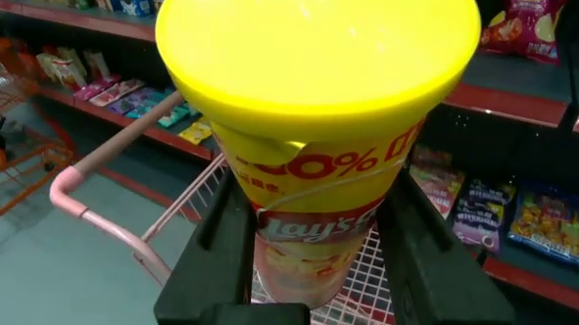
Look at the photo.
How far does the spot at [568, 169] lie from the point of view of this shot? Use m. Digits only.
0.822
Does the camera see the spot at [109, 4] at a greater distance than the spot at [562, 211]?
yes
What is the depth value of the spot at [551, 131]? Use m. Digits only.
0.785
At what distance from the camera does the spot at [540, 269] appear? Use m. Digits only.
0.717
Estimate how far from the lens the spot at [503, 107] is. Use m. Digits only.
0.532
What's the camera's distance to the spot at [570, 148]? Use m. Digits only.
0.789
